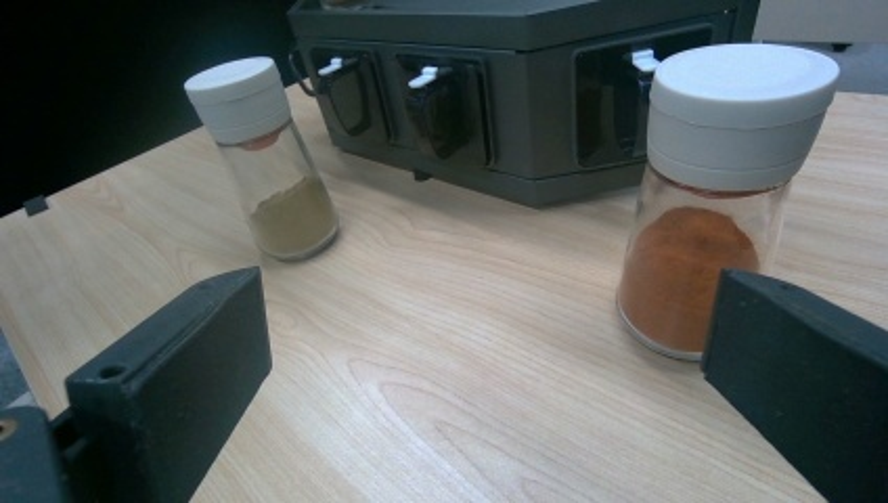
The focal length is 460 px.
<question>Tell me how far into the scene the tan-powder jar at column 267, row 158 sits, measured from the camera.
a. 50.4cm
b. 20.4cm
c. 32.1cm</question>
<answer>c. 32.1cm</answer>
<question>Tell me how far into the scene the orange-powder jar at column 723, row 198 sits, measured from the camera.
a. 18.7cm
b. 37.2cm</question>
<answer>a. 18.7cm</answer>
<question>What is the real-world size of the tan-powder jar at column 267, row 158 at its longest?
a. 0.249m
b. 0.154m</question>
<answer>b. 0.154m</answer>
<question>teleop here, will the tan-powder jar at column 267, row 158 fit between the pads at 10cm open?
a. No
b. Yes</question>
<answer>b. Yes</answer>
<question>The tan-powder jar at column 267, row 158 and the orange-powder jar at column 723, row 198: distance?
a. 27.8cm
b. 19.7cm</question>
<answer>a. 27.8cm</answer>
